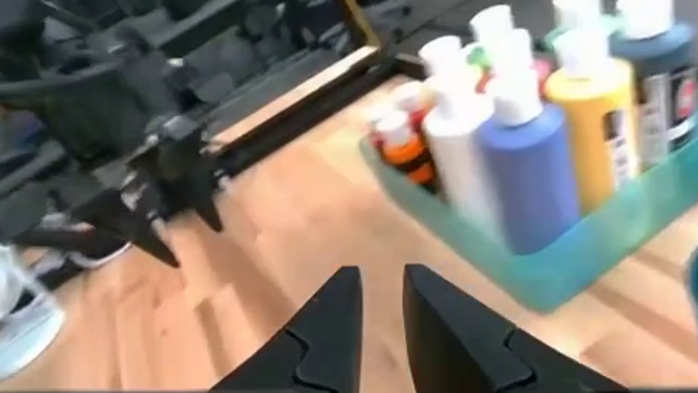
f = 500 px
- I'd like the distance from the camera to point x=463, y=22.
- 121.1 inches.
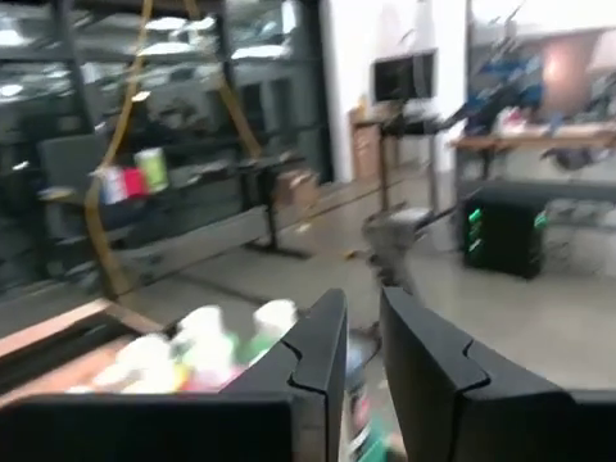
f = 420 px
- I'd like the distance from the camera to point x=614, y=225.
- 98.1 inches.
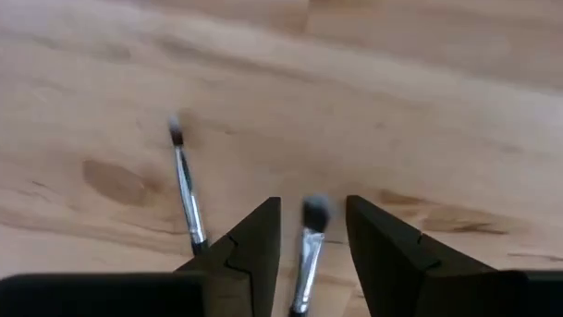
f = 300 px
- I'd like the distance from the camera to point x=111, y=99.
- 4.3 inches.
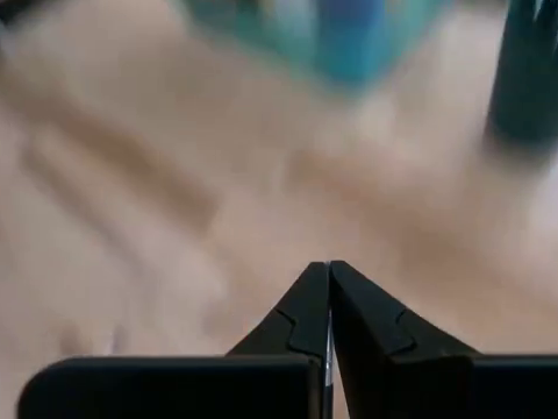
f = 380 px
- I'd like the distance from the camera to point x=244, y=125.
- 13.6 inches.
